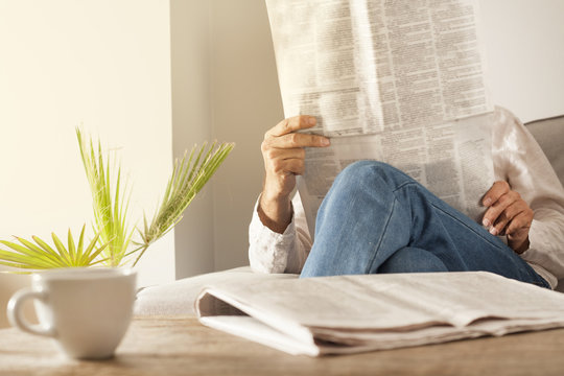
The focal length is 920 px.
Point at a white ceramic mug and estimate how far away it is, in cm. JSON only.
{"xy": [79, 308], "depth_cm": 79.6}
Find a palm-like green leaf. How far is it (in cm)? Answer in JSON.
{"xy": [107, 202], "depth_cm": 166.4}
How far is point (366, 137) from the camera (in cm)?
131.3
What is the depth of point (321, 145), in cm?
132.7
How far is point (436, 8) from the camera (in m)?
1.321
